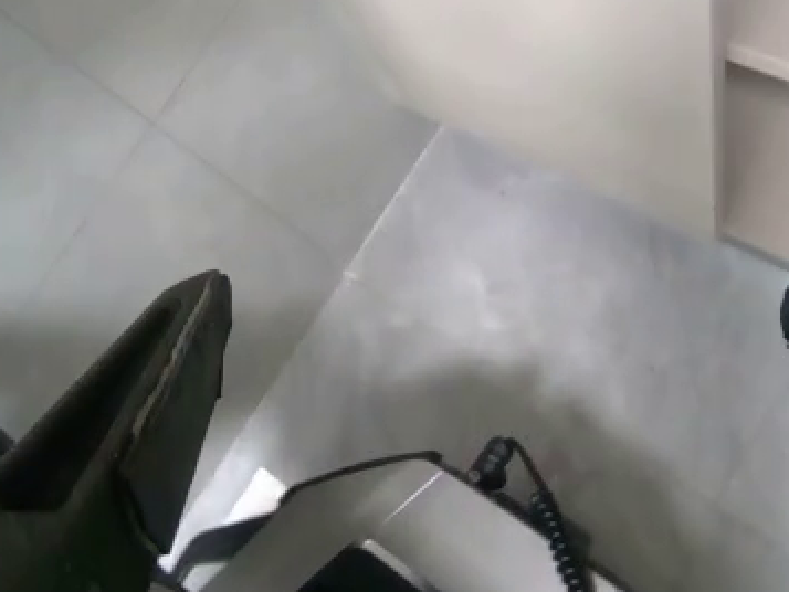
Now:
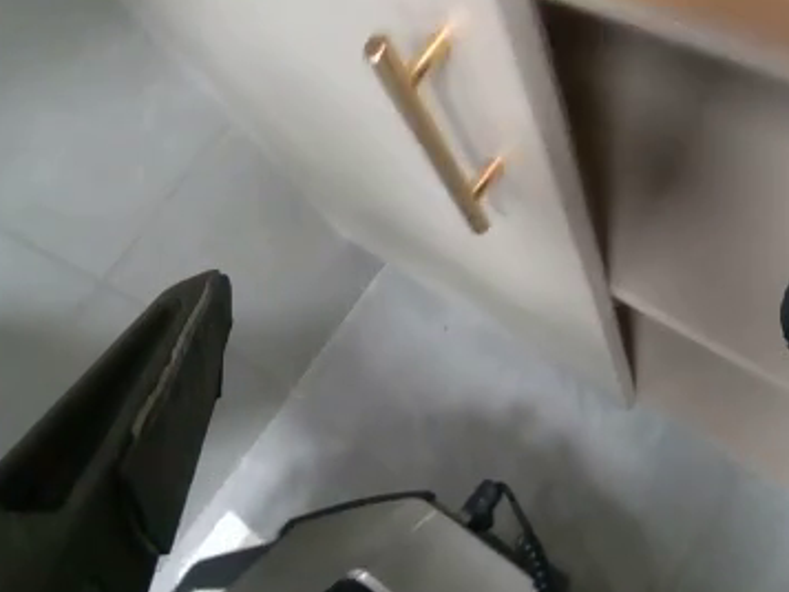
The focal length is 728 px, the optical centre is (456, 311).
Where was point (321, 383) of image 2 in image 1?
[367, 277]
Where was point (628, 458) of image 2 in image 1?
[697, 330]
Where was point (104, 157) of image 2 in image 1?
out of view
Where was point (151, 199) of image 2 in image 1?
[197, 49]
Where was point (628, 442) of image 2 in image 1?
[696, 314]
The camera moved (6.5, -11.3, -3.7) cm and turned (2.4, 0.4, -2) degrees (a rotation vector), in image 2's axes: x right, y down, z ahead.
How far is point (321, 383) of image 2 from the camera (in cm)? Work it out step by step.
Same point in image 1: (367, 277)
Lens distortion: small
With the camera's turn undone = (367, 277) rotated by (-2.4, -0.4, 2) degrees = (363, 304)
Shift in y = 304 − 383 = -79 px
Pixels from centre = 304 − 311 = -7 px
Depth = (focal length × move down − pixels from centre × move ahead) ÷ shift = (728 × (-11.3) − (-7) × (-3.7)) ÷ (-79) = (-8226.4 − 25.9) ÷ (-79) = -8252.3 ÷ (-79) = 104.5 cm
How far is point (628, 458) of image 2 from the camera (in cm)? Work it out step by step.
Same point in image 1: (697, 330)
Lens distortion: small
With the camera's turn undone = (697, 330) rotated by (-2.4, -0.4, 2) degrees = (691, 369)
Shift in y = 369 − 458 = -89 px
Pixels from centre = 369 − 311 = 58 px
Depth = (focal length × move down − pixels from centre × move ahead) ÷ shift = (728 × (-11.3) − 58 × (-3.7)) ÷ (-89) = (-8226.4 − (-214.6)) ÷ (-89) = -8011.8 ÷ (-89) = 90.0 cm
